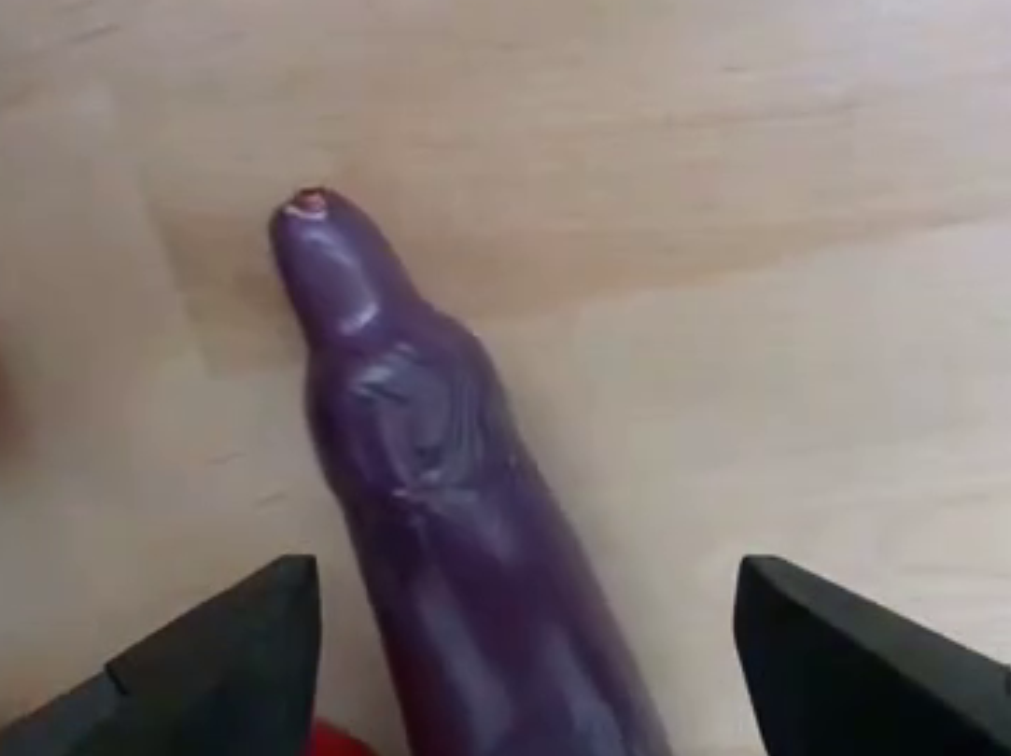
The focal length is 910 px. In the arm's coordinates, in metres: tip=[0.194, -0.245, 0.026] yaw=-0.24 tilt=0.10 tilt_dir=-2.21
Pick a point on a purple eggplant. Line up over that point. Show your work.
Purple eggplant: at (466, 578)
Going straight down, the gripper lands at: (537, 562)
Offset right in the picture: about -0.009 m
Offset up in the picture: about -0.001 m
Picture right, in the arm's axes = (cos(yaw), sin(yaw)) = (cos(-0.24), sin(-0.24)) = (0.971, -0.238)
Picture up, in the arm's axes = (-sin(yaw), cos(yaw)) = (0.238, 0.971)
Move = offset right * picture right + offset up * picture up = -0.009 * (0.971, -0.238) + (-0.001) * (0.238, 0.971) = (-0.009, 0.001) m
New position = tip + move = (0.194, -0.245) + (-0.009, 0.001) = (0.185, -0.244) m
Length of the move = sqrt((-0.009)^2 + 0.001^2) = 0.009 m
Already lined up (within 0.02 m)? 0.009 < 0.02, so yes
